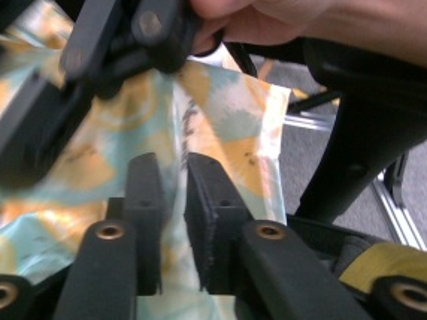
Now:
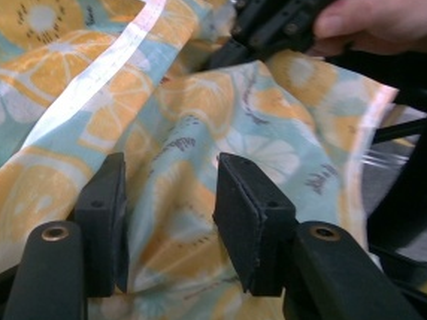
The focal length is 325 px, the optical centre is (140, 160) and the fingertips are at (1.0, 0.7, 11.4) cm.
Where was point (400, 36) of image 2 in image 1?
[296, 12]
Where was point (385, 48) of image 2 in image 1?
[274, 34]
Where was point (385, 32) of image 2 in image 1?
[277, 6]
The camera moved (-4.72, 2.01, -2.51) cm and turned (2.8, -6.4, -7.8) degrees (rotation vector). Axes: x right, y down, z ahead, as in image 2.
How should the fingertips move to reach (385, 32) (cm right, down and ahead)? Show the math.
In image 1: (277, 6)
Lens distortion: small
Corrected for the turn = (277, 6) rotated by (-2.8, 6.4, 7.8) degrees = (338, 40)
Shift in x = 338 − 385 = -47 px
Pixels from centre = 338 − 140 = 198 px
Depth = (focal length × move right − pixels from centre × move ahead) / shift = (325 × (-4.72) − 198 × (-2.51)) / (-47) = (-1534 − (-496.98)) / (-47) = -1037.02 / (-47) = 22.1 cm
Right of the camera ≈ 16.9 cm
Down from the camera ≈ -8.8 cm
Offset = (right, down, depth) − fingertips = (16.9, -8.8, 22.1) − (1.0, 0.7, 11.4) = (15.9, -9.5, 10.7) cm
Between the fingers? no
